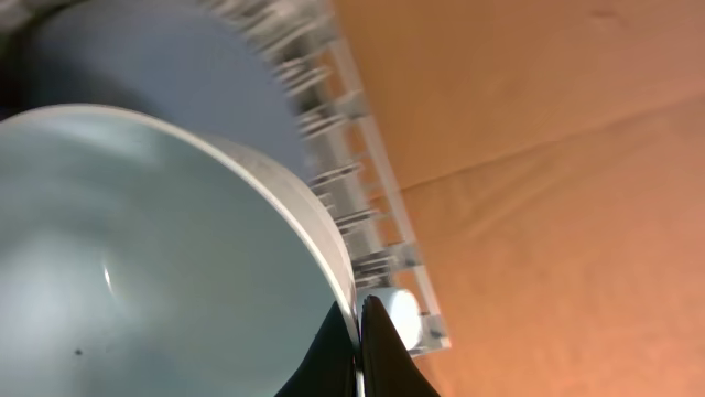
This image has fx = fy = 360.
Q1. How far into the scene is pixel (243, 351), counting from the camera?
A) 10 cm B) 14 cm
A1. B) 14 cm

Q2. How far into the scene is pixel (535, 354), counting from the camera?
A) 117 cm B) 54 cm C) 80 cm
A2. B) 54 cm

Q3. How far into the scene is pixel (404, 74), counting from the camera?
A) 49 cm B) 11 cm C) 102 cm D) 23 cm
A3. A) 49 cm

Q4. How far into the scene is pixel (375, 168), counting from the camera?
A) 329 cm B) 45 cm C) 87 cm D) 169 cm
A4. B) 45 cm

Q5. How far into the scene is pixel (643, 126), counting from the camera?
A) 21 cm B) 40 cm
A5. B) 40 cm

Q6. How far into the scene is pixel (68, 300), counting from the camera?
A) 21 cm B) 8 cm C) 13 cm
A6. C) 13 cm

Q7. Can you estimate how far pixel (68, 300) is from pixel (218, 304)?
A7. 5 cm

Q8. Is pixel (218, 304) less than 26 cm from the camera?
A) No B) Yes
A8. B) Yes

